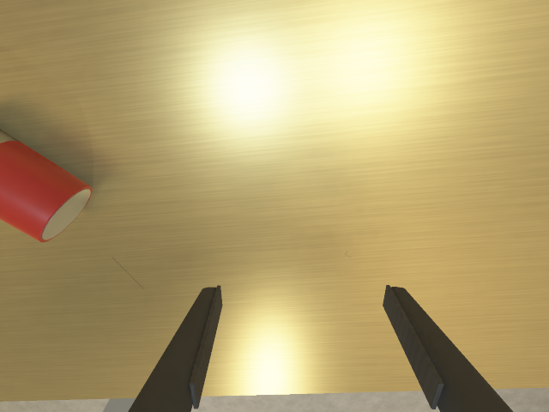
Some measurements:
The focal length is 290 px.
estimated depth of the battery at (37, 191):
12.5 cm
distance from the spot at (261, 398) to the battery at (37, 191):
163.3 cm
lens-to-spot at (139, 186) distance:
15.2 cm
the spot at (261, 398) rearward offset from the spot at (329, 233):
128.9 cm
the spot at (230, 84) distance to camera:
13.0 cm
